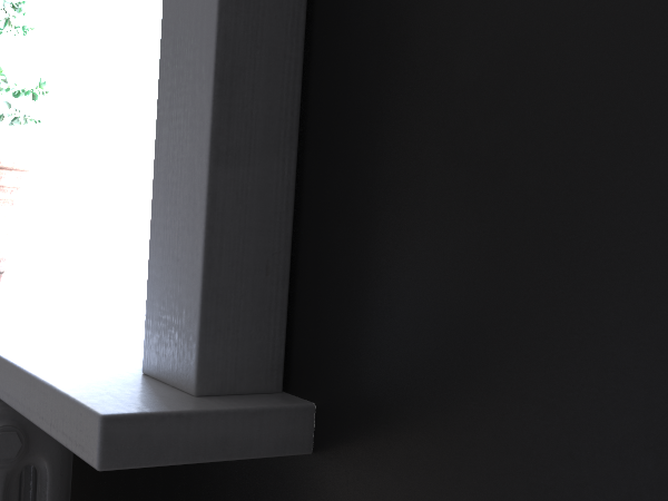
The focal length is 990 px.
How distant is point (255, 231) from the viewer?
51.4 inches

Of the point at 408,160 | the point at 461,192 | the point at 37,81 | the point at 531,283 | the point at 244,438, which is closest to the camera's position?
the point at 531,283

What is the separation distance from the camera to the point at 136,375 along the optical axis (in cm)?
140

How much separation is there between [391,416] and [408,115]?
1.15ft

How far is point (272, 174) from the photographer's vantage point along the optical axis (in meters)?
1.31

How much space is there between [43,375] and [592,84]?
0.83 m

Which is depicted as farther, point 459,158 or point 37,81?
point 37,81

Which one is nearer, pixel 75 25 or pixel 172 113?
pixel 172 113

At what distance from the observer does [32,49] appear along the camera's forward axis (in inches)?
110

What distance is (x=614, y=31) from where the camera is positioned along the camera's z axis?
91cm

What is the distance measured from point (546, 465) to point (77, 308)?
4.77 feet

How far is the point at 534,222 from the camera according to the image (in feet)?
3.21

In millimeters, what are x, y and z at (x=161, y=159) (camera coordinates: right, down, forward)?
(-243, -128, 1381)

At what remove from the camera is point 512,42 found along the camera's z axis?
1.01 m

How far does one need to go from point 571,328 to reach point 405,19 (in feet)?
1.41

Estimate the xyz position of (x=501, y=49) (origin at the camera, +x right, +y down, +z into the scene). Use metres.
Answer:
(0.17, -0.20, 1.03)

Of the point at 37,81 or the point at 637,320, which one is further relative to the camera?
the point at 37,81

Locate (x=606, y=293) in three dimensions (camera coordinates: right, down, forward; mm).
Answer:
(243, 39, 904)

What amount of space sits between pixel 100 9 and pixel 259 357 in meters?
1.89

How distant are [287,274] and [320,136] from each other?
0.63 feet

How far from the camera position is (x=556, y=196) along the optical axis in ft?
3.14

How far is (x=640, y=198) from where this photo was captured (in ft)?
2.88

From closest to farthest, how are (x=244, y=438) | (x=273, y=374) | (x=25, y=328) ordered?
(x=244, y=438) < (x=273, y=374) < (x=25, y=328)
